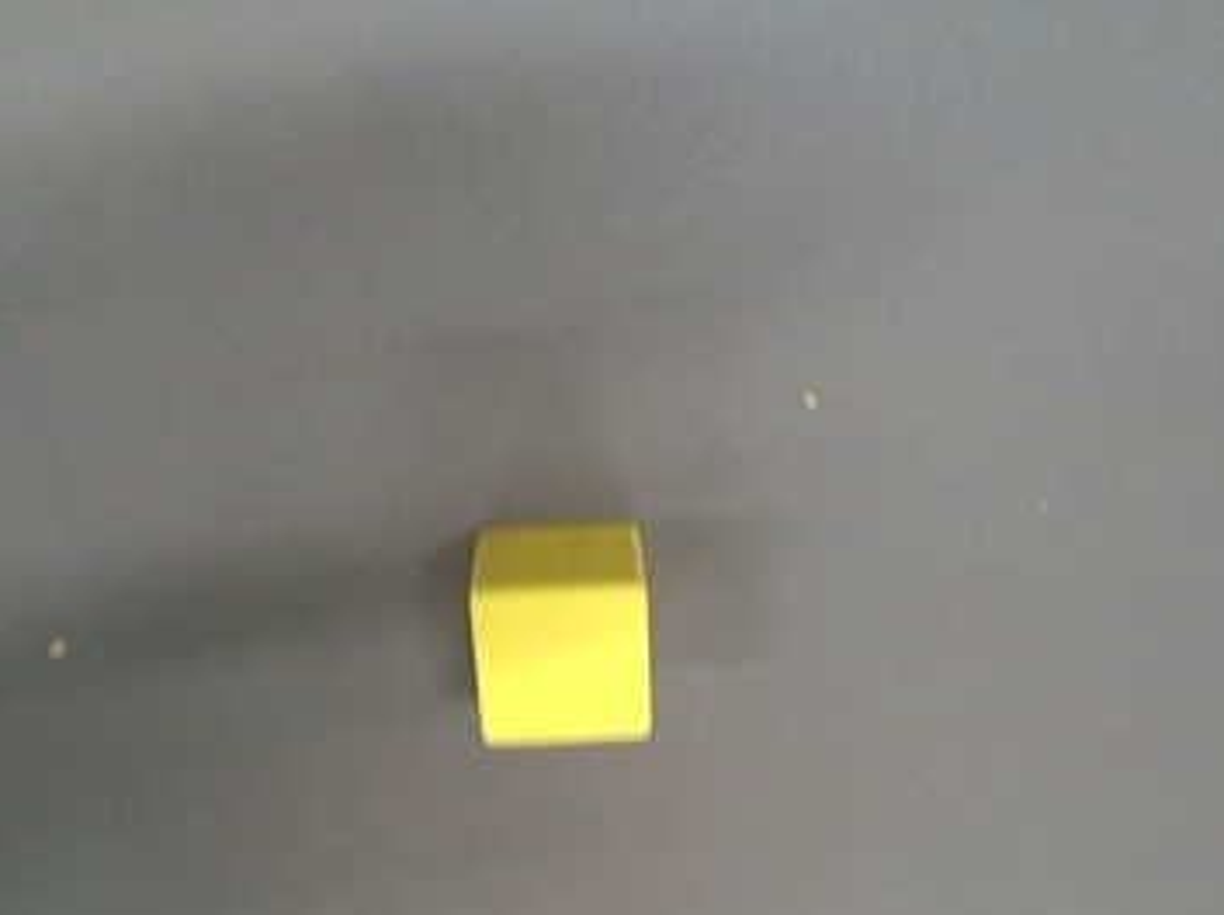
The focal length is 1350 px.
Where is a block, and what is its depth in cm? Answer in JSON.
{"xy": [559, 587], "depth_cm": 37.4}
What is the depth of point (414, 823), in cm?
46.0
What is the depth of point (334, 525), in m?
0.41
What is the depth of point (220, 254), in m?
0.38
